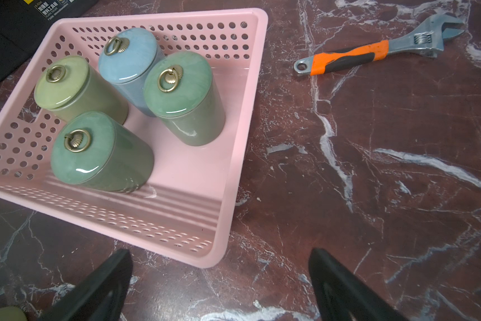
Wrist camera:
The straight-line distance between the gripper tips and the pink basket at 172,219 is 0.165 meters.
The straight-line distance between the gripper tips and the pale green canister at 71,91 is 0.256 meters.
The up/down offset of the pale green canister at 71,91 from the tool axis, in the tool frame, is 0.046 meters up.
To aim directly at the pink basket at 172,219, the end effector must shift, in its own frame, down.
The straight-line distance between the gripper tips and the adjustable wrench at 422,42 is 0.347 meters.
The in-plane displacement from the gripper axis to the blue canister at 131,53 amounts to 0.105 meters left and 0.084 meters up.
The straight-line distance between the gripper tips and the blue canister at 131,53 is 0.228 meters.
